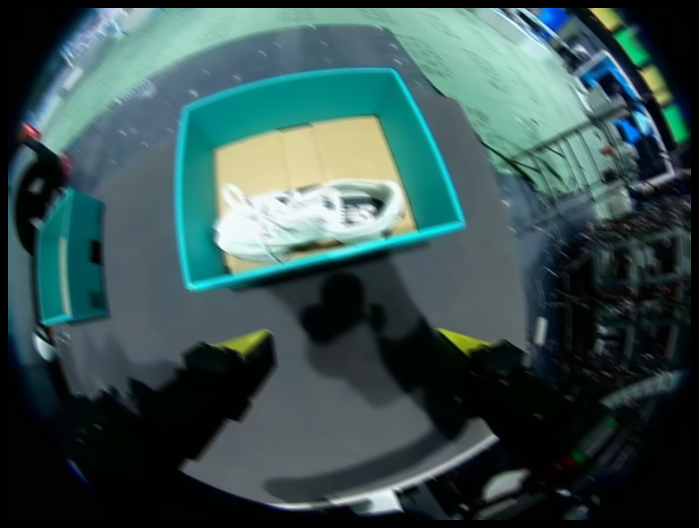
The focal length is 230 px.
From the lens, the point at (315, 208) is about 284 mm away.
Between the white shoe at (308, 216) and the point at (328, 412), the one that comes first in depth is the white shoe at (308, 216).
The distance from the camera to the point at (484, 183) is 463 mm.
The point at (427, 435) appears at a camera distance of 373 mm.
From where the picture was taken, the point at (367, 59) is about 1397 mm away.
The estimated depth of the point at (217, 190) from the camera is 359 mm.
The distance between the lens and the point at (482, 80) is 1614 mm.
